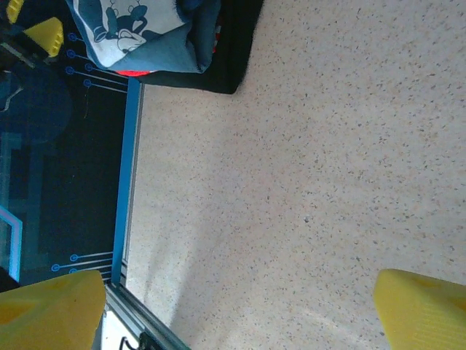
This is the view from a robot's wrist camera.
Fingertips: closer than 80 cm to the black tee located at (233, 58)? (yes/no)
Yes
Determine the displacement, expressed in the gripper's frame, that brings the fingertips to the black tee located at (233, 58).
Left by 0.4 cm / up by 4.5 cm / forward by 37.7 cm
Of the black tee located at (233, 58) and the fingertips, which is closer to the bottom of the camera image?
The fingertips
